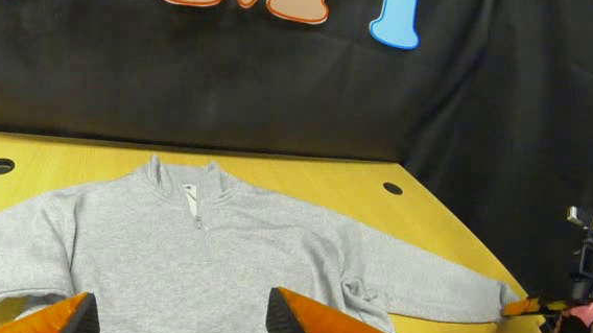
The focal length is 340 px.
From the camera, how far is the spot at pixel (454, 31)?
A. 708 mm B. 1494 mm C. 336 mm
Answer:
A. 708 mm
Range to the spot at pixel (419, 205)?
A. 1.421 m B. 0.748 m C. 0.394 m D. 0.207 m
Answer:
B. 0.748 m
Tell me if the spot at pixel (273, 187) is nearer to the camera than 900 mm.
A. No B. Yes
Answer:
B. Yes
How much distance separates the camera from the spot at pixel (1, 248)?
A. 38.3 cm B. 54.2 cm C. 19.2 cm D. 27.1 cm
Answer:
D. 27.1 cm
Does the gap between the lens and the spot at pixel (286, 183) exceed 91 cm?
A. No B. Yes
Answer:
A. No
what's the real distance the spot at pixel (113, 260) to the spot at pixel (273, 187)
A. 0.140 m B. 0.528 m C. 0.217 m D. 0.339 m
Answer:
D. 0.339 m
